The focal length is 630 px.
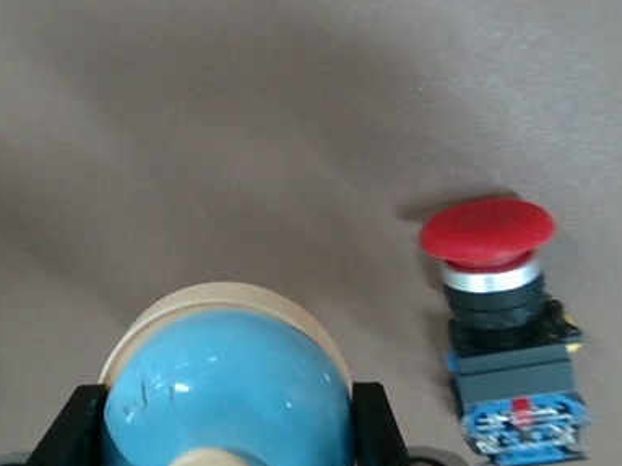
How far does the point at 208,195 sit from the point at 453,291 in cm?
8.5

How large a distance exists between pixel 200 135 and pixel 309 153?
0.121ft

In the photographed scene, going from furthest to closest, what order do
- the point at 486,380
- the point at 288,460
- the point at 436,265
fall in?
the point at 436,265 > the point at 486,380 > the point at 288,460

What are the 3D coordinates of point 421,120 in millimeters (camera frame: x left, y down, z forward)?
(-35, -36, 200)

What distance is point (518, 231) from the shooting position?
0.179 meters

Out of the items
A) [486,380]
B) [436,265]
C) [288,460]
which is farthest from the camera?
[436,265]

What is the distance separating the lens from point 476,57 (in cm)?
19.3

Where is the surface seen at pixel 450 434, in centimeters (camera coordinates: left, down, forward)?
(-4.8, 7.0, 22.9)

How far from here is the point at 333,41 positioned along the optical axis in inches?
7.68

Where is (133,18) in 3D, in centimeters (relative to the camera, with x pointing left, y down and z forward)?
(5.8, -7.0, 19.8)

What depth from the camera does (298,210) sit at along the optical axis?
21.2cm

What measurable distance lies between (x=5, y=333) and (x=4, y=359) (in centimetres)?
1.1

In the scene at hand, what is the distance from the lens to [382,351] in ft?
0.732

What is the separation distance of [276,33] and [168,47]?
0.036 meters

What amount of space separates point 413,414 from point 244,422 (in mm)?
113

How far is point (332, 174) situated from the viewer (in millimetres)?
207

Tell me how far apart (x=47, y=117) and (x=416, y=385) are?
158 millimetres

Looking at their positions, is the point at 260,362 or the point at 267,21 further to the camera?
the point at 267,21

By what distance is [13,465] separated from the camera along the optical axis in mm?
118

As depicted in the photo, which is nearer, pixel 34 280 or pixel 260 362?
pixel 260 362

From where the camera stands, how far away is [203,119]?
0.206 metres

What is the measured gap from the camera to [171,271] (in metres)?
0.222

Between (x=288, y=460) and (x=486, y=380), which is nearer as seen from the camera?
(x=288, y=460)
